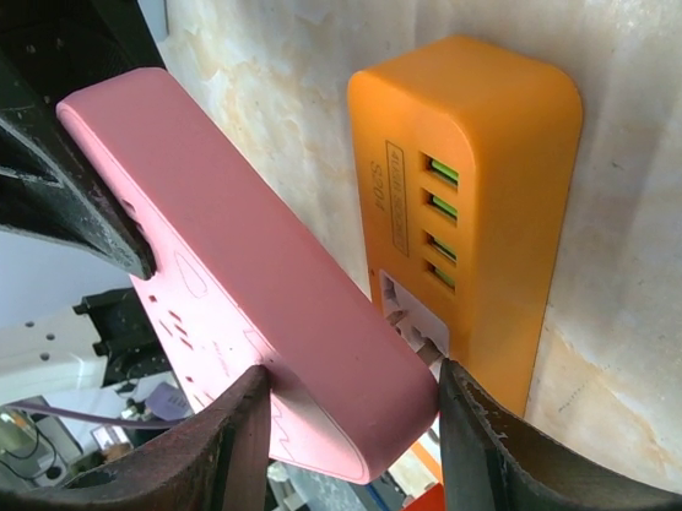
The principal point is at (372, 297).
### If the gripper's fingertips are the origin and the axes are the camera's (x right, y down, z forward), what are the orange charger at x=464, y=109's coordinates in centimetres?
2.2, -5.8, -4.3

